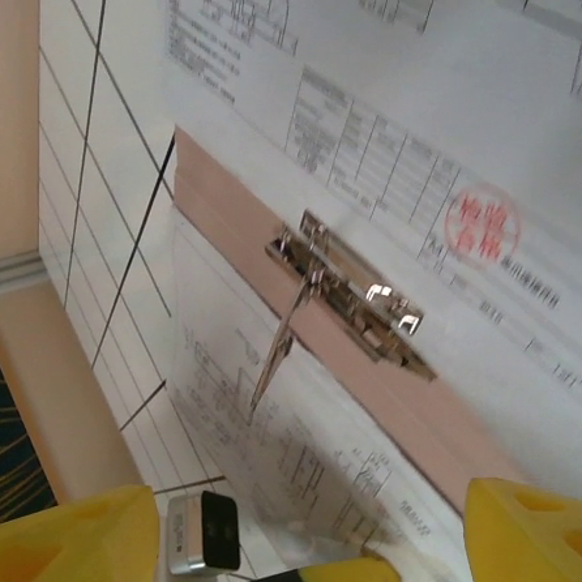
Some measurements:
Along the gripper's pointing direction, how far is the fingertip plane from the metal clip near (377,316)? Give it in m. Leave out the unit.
0.119
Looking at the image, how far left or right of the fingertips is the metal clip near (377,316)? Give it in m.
0.030 right
